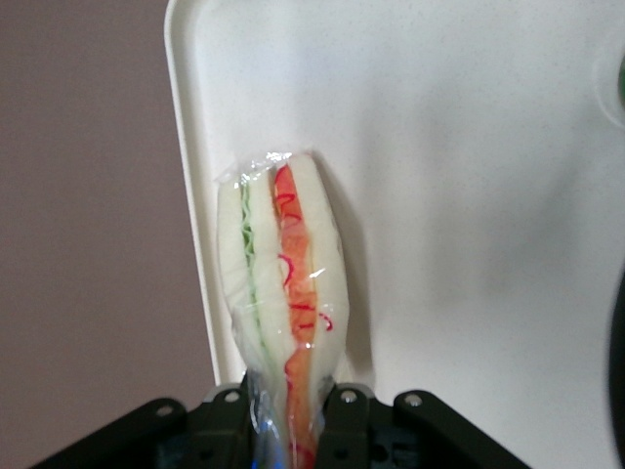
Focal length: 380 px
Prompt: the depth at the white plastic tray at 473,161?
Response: 178 millimetres

